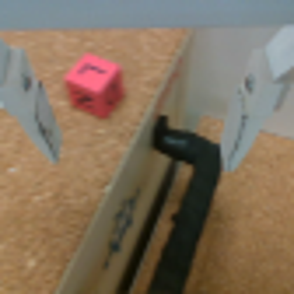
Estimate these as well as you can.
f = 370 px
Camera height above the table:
25.2 cm
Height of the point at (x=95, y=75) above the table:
3.6 cm
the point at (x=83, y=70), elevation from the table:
3.3 cm
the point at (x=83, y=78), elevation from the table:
3.6 cm
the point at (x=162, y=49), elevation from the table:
0.0 cm
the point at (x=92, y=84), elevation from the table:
3.6 cm
